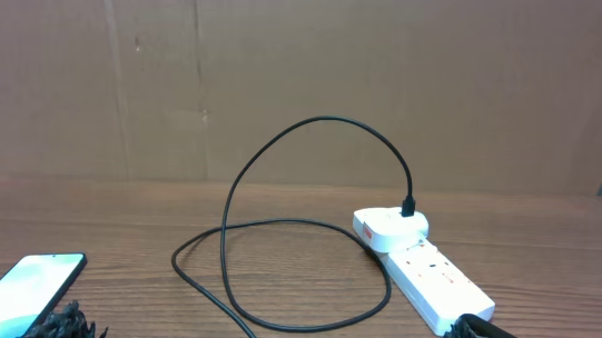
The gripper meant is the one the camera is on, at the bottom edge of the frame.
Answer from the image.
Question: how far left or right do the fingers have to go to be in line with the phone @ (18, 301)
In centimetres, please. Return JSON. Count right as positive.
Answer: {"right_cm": -26.0}

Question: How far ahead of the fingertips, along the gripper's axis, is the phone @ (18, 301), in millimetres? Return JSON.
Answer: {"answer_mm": 207}

